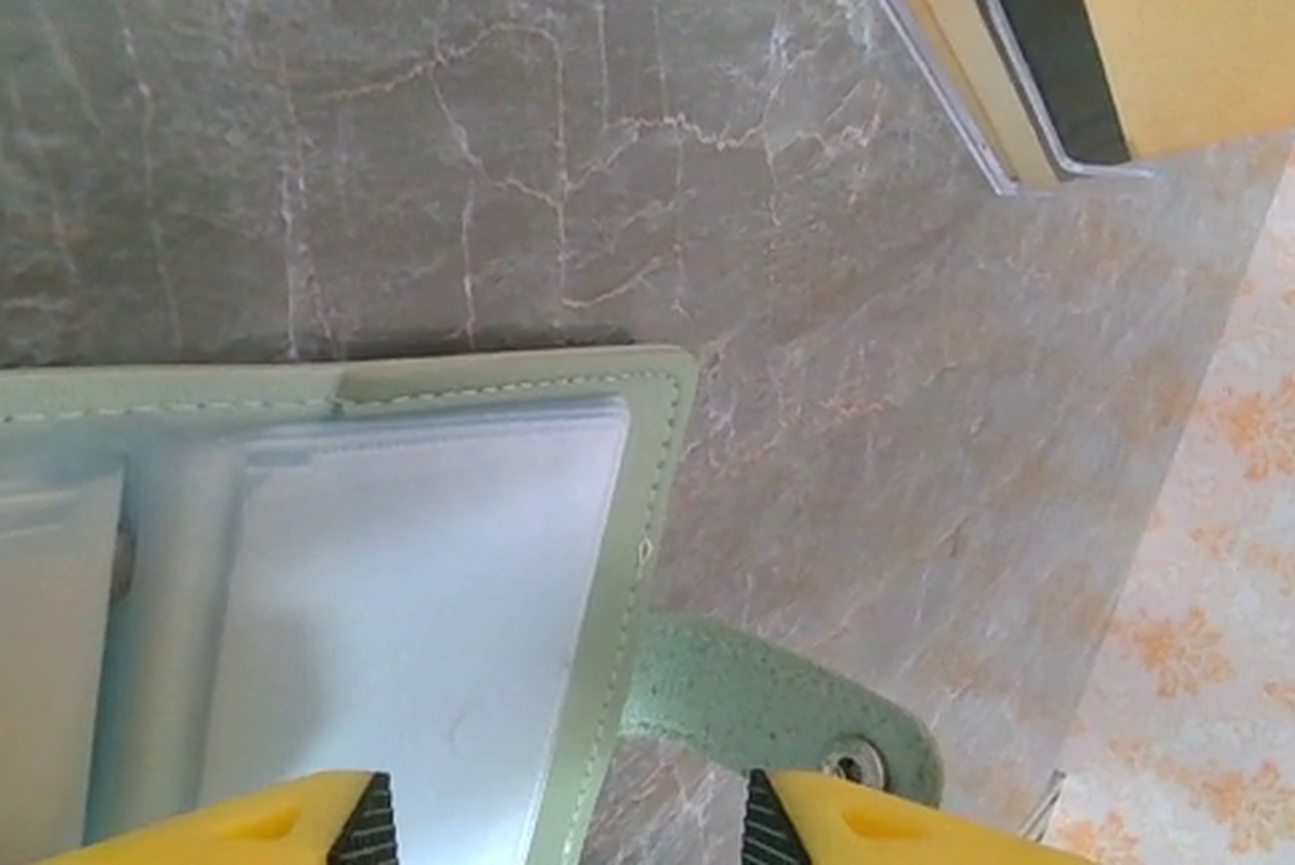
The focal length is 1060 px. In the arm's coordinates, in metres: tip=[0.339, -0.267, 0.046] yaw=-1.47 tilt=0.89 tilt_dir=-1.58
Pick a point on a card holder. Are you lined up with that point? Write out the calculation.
Card holder: pixel (635, 561)
Where the gripper would land, going straight down: (378, 691)
Gap right in the image ≈ 0.046 m
Gap up in the image ≈ -0.012 m (as if seen from straight overhead; perspective puts the point's pixel above the landing spot)
Image right, in the arm's axes = (cos(yaw), sin(yaw)) = (cos(-1.47), sin(-1.47)) = (0.101, -0.995)
Image up, in the arm's axes = (-sin(yaw), cos(yaw)) = (0.995, 0.101)
Move = gap right × image right + gap up × image up = 0.046 × (0.101, -0.995) + (-0.012) × (0.995, 0.101) = (-0.007, -0.047) m
New position = tip + move = (0.339, -0.267) + (-0.007, -0.047) = (0.332, -0.314) m
Distance to move = √((-0.007)² + (-0.047)²) = 0.048 m
Lined up (within 0.02 m)? 0.048 ≥ 0.02, so no
